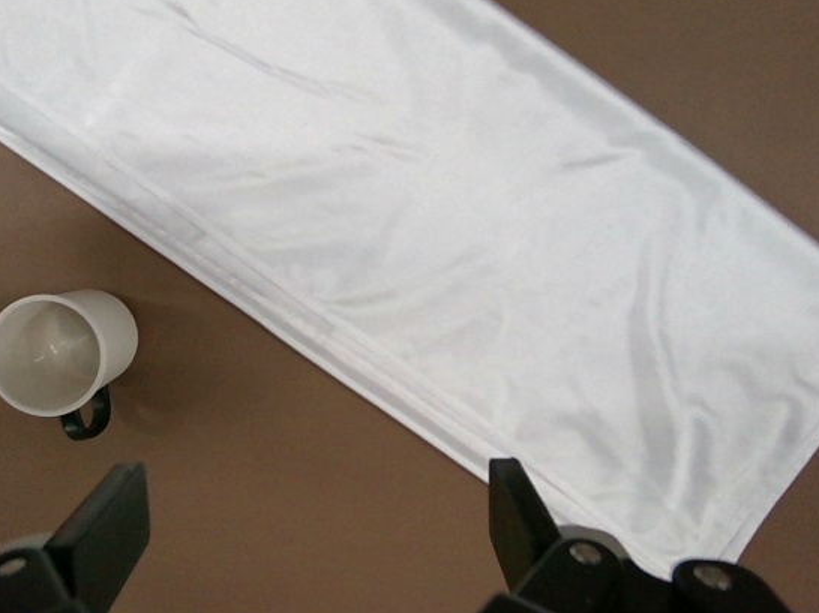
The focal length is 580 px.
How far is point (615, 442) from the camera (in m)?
0.532
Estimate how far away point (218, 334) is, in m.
0.523
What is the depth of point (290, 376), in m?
0.525
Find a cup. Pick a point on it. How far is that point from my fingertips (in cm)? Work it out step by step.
Where the fingertips would meet: pixel (321, 468), depth ≈ 16.4 cm
Cup: pixel (57, 348), depth ≈ 51.9 cm
Ahead = object depth - fingertip depth = 51.9 - 16.4 = 35.5 cm
Right of the fingertips ≈ -26.1 cm
Down from the fingertips ≈ 2.3 cm
Distance = √(ahead² + right² + down²) = √(35.5² + (-26.1)² + 2.3²) = 44.1 cm
